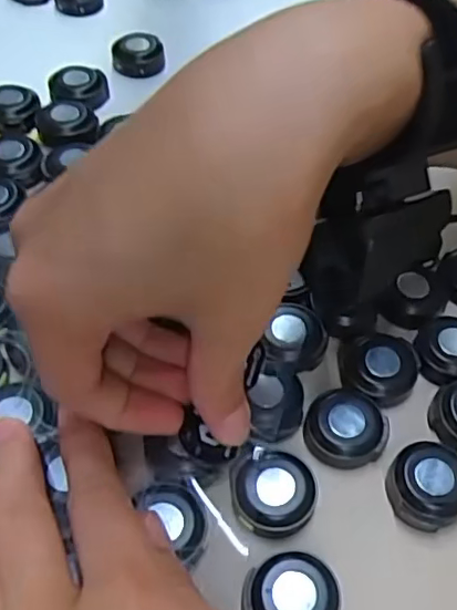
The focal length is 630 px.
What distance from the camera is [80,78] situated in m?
0.346

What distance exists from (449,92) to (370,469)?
0.132 metres

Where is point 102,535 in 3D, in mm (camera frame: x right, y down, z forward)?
(-35, 64, 172)

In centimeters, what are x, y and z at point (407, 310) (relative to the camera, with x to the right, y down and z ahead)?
(7.6, 0.2, 26.2)

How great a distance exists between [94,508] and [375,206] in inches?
5.01

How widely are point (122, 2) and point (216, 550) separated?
35.9 cm

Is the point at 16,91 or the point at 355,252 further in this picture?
the point at 16,91

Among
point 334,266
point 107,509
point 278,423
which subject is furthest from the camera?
point 278,423

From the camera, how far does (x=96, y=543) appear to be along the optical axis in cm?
16.9

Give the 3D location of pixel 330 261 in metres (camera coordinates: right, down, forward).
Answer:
(0.033, -0.014, 0.203)

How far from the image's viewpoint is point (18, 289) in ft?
0.540

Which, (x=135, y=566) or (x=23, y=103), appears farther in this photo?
(x=23, y=103)

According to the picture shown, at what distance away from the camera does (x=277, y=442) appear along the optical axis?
9.23 inches

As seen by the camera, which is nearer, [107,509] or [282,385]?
[107,509]

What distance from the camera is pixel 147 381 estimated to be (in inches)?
8.51

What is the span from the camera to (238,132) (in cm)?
15.2

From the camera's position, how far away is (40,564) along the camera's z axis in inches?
6.45

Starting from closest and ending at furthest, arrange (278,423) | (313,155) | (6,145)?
(313,155), (278,423), (6,145)

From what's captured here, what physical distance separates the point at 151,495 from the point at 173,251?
0.097m

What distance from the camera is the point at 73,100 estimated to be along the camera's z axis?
33.7 cm

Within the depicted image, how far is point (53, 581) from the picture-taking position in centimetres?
15.9

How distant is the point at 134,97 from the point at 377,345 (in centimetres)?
20.5

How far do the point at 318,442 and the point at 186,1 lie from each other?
324 millimetres
